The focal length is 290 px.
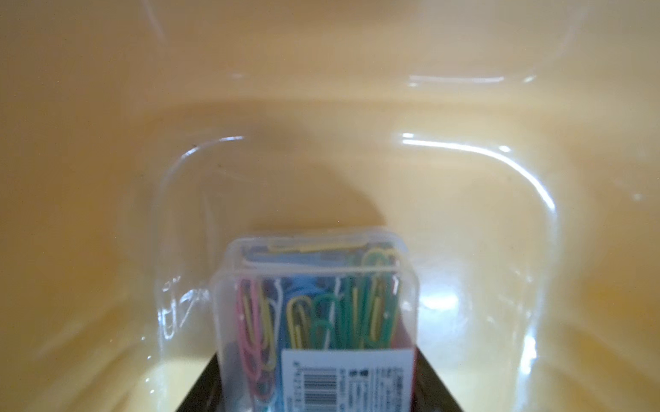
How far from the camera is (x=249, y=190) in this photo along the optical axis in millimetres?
87

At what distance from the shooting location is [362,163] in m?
0.085

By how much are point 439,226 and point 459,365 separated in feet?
0.170

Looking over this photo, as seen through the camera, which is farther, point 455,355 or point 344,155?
point 455,355

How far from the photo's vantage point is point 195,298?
0.098 metres

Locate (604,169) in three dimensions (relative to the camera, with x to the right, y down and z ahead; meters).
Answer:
(0.078, -0.010, 0.085)

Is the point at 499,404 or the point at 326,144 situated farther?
the point at 499,404

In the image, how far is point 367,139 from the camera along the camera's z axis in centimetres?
8.2

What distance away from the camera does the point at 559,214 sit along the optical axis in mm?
90

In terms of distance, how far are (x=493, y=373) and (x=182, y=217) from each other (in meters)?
0.120

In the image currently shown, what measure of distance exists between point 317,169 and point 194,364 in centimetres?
8.2

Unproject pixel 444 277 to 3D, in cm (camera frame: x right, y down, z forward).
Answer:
(3.7, 2.1, 9.7)

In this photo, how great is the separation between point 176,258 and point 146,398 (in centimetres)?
5.9

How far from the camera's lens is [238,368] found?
69 mm

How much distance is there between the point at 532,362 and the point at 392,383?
0.075 meters

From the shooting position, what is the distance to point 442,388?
0.067m

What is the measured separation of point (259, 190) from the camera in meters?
0.087

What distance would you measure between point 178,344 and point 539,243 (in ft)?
0.417

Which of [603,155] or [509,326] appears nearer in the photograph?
[603,155]

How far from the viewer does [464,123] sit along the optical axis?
8.0cm

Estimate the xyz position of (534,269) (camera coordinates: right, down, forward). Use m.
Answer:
(0.066, 0.019, 0.097)
